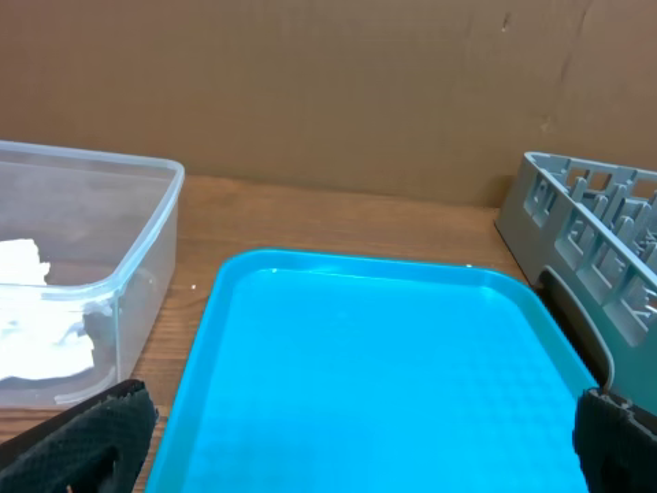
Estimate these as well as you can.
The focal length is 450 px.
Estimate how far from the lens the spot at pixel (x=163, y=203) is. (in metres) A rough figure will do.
around 0.31 metres
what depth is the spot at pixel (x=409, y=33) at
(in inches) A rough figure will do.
around 20 inches
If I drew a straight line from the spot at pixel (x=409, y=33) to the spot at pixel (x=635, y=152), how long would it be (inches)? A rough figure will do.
around 15 inches
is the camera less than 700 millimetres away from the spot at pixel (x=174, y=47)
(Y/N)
Y
